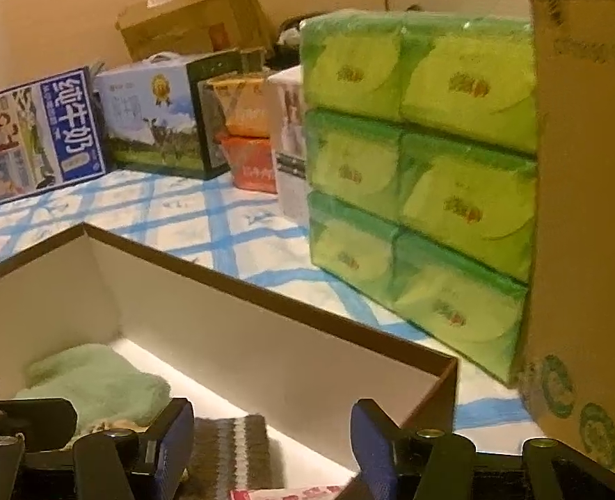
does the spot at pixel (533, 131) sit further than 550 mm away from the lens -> No.
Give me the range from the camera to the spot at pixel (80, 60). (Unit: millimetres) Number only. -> 1516
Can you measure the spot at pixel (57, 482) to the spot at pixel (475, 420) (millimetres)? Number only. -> 301
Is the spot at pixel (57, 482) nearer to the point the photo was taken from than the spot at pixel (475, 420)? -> Yes.
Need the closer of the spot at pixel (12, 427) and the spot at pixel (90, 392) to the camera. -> spot at pixel (12, 427)
